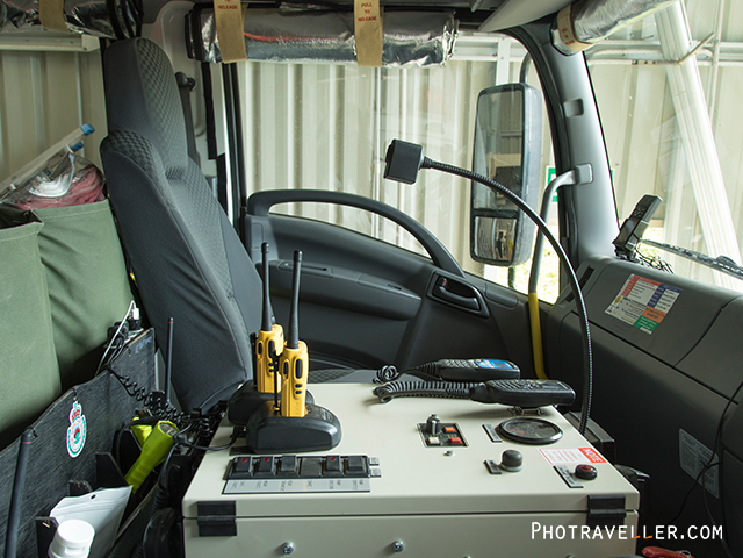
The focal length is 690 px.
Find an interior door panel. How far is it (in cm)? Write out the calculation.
Position in the image: (384, 300)
Edge pixels: (252, 254), (528, 349)
Size in pixels = √((528 − 252)² + (349 − 254)²) = 292 px
Real size ≈ 78.6 cm
Depth = focal length × real size ÷ size in pixels = 690 × 78.6 ÷ 292 = 185.7 cm
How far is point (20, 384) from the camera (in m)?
0.974
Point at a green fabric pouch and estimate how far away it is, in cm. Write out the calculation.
Position in the image: (83, 284)
Edge pixels: (80, 205), (83, 381)
Size in pixels = √((83 − 80)² + (381 − 205)²) = 176 px
Real size ≈ 30.3 cm
Depth = focal length × real size ÷ size in pixels = 690 × 30.3 ÷ 176 = 118.8 cm
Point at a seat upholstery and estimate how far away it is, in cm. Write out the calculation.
Position in the image: (178, 230)
Edge pixels: (122, 42), (223, 398)
Size in pixels = √((223 − 122)² + (398 − 42)²) = 370 px
Real size ≈ 70.9 cm
Depth = focal length × real size ÷ size in pixels = 690 × 70.9 ÷ 370 = 132.2 cm
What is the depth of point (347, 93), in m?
2.292
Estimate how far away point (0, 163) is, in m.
2.222
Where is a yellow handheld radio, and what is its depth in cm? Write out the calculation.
Position in the image: (294, 355)
Edge pixels: (293, 415), (296, 250)
Size in pixels = √((296 − 293)² + (415 − 250)²) = 165 px
Real size ≈ 21.9 cm
Depth = focal length × real size ÷ size in pixels = 690 × 21.9 ÷ 165 = 91.6 cm
